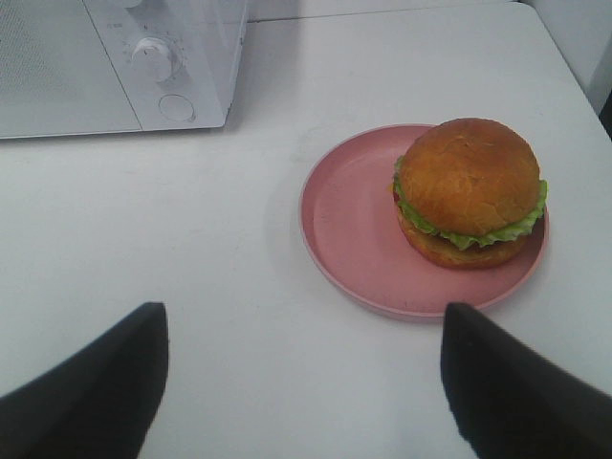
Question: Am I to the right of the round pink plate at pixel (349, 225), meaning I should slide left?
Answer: No.

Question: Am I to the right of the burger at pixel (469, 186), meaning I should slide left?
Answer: No.

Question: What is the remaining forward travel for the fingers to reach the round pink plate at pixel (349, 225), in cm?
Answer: About 30.3 cm.

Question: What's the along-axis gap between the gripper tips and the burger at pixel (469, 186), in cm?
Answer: Approximately 21.8 cm.

